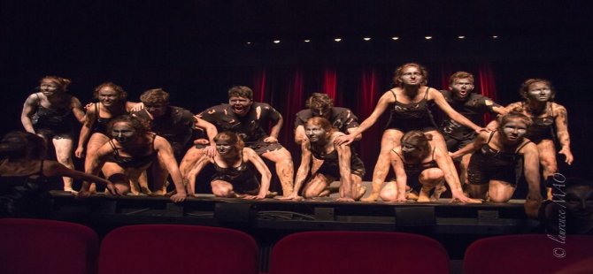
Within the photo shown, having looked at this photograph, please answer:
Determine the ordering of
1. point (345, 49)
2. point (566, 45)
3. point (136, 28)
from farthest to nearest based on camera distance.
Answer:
point (345, 49) > point (566, 45) > point (136, 28)

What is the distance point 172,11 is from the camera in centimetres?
371

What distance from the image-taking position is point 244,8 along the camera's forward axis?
413 cm

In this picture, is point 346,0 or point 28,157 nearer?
point 28,157

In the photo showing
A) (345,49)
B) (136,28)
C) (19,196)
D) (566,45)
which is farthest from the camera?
(345,49)

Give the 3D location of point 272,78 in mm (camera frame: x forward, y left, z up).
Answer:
(6016, 325, 786)

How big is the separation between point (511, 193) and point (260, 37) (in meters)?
2.90

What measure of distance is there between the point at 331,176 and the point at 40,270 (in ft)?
11.5

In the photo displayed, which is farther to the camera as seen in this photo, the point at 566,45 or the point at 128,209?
the point at 566,45

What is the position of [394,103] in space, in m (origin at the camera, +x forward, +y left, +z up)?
(4.20, -0.91, 0.31)

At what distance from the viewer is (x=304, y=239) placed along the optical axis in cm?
129

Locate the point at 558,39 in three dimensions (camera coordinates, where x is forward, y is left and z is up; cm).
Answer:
(455, -265, 99)

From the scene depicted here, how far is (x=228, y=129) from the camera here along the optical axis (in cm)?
475

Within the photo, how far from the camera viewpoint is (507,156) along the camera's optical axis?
3.62 meters

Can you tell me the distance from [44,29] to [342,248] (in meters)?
3.11

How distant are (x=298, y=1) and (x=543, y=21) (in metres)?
2.40

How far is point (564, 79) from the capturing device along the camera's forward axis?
4.75 meters

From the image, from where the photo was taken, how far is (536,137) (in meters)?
4.05

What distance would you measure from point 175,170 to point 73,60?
1.25 metres

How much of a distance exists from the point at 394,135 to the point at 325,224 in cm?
137

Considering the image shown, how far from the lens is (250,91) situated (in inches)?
184

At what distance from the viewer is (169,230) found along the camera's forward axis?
1.36 metres
